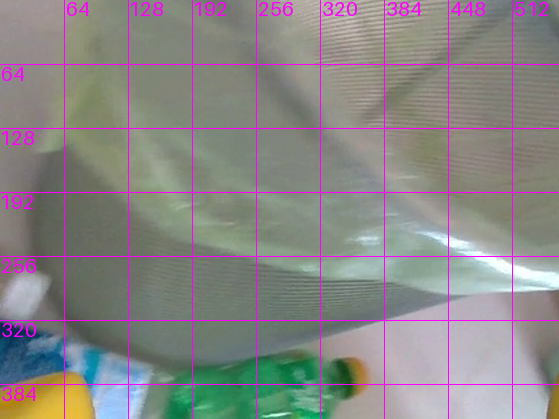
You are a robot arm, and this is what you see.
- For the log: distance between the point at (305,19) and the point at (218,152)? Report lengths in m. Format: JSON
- {"result_m": 0.258}
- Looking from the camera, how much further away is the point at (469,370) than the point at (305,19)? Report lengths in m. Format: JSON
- {"result_m": 0.184}
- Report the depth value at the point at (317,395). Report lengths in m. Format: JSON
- {"result_m": 0.363}
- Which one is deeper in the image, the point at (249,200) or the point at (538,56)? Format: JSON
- {"result": "point at (538,56)"}
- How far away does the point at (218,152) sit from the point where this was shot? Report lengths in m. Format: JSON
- {"result_m": 0.143}
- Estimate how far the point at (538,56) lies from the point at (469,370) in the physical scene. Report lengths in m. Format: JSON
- {"result_m": 0.367}
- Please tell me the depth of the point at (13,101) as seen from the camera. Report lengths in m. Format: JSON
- {"result_m": 0.392}
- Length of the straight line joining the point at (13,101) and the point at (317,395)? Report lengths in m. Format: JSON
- {"result_m": 0.305}
